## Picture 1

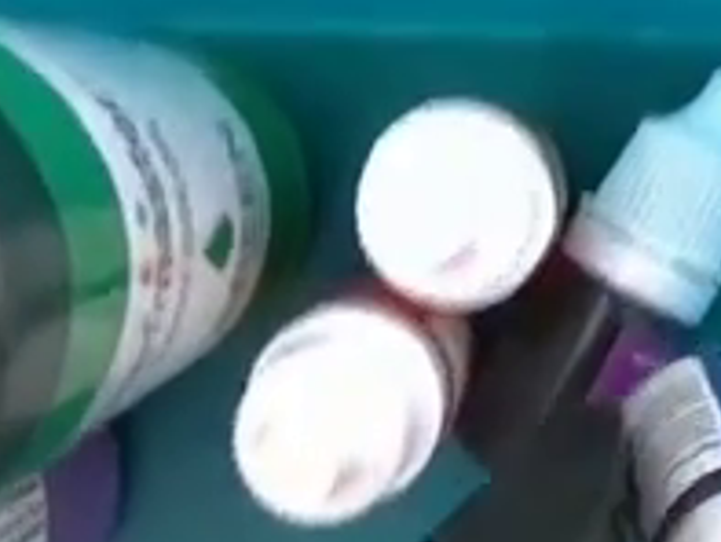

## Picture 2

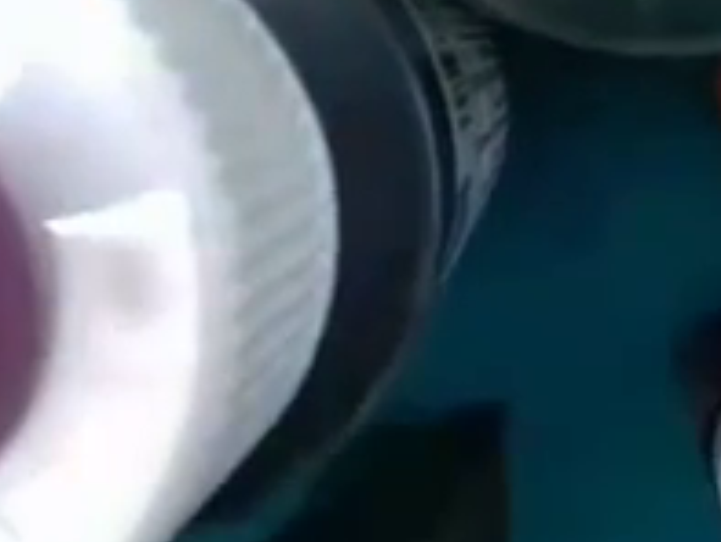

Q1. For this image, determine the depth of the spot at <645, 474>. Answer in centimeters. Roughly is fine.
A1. roughly 13 centimetres

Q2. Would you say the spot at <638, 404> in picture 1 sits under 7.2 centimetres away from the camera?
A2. no

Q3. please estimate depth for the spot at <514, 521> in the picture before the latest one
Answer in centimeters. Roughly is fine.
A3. roughly 8 centimetres

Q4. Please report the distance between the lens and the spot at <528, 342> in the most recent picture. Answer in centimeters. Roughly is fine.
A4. roughly 13 centimetres

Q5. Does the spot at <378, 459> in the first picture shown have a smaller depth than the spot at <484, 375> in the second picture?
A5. yes

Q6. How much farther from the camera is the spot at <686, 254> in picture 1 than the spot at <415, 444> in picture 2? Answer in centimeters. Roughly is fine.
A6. 2 centimetres

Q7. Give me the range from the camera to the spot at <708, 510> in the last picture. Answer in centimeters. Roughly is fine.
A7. roughly 13 centimetres

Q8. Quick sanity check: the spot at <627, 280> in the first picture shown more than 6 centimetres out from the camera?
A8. yes

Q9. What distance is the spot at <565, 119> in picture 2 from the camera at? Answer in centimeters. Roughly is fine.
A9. roughly 12 centimetres

